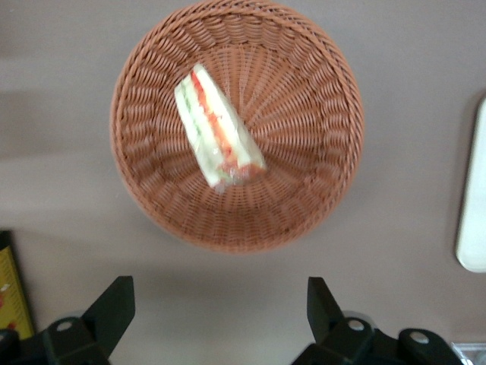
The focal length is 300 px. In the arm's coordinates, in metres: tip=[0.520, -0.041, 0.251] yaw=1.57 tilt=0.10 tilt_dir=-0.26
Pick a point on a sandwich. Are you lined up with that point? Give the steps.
Sandwich: at (216, 129)
Where the gripper would land: (239, 176)
Offset right in the picture ≈ -0.018 m
Offset up in the picture ≈ 0.072 m
Picture right, in the arm's axes = (cos(yaw), sin(yaw)) = (cos(1.57), sin(1.57)) = (0.001, 1.000)
Picture up, in the arm's axes = (-sin(yaw), cos(yaw)) = (-1.000, 0.001)
Move = offset right · picture right + offset up · picture up = -0.018 · (0.001, 1.000) + 0.072 · (-1.000, 0.001) = (-0.072, -0.018) m
Target = tip + move = (0.520, -0.041) + (-0.072, -0.018) = (0.448, -0.059) m
Length of the move = √((-0.072)² + (-0.018)²) = 0.074 m
Lined up (within 0.02 m)? 0.074 ≥ 0.02, so no
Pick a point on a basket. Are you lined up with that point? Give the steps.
Basket: at (304, 137)
Where the gripper would land: (239, 176)
Offset right in the picture ≈ 0.084 m
Offset up in the picture ≈ 0.055 m
Picture right, in the arm's axes = (cos(yaw), sin(yaw)) = (cos(1.57), sin(1.57)) = (0.001, 1.000)
Picture up, in the arm's axes = (-sin(yaw), cos(yaw)) = (-1.000, 0.001)
Move = offset right · picture right + offset up · picture up = 0.084 · (0.001, 1.000) + 0.055 · (-1.000, 0.001) = (-0.055, 0.084) m
Target = tip + move = (0.520, -0.041) + (-0.055, 0.084) = (0.465, 0.043) m
Length of the move = √((-0.055)² + 0.084²) = 0.100 m
Lined up (within 0.02 m)? 0.100 ≥ 0.02, so no
